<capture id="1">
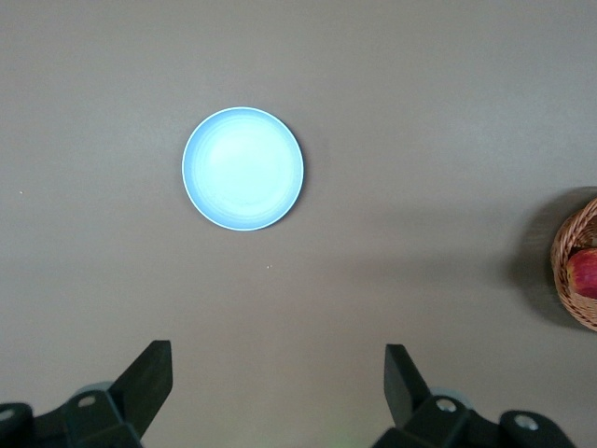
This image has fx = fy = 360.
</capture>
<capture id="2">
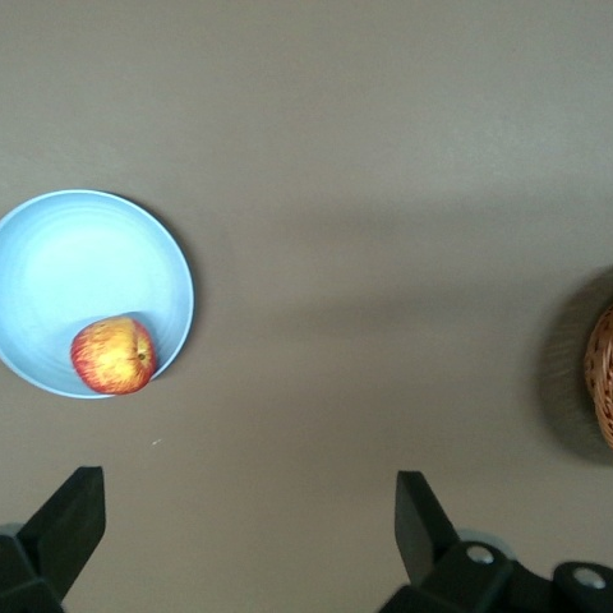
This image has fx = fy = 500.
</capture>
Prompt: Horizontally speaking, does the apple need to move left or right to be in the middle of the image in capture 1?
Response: Left.

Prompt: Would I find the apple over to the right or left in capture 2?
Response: Left.

